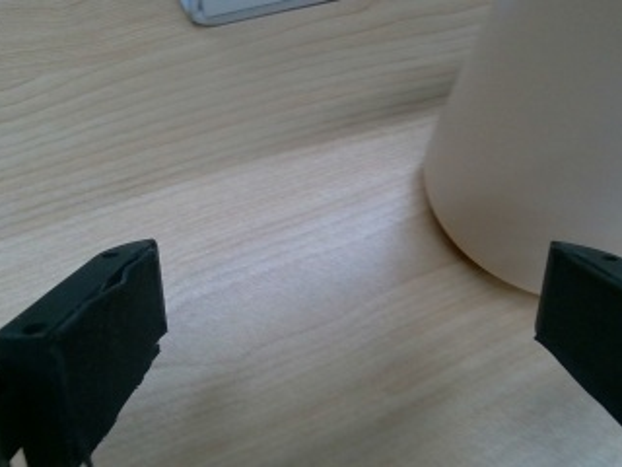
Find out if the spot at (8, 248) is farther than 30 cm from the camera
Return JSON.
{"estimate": false}
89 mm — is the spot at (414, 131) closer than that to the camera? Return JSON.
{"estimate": false}
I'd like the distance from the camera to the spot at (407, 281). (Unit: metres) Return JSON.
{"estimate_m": 0.14}
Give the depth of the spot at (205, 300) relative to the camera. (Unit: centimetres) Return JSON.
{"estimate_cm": 13}
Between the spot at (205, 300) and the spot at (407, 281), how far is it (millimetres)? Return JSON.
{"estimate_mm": 64}
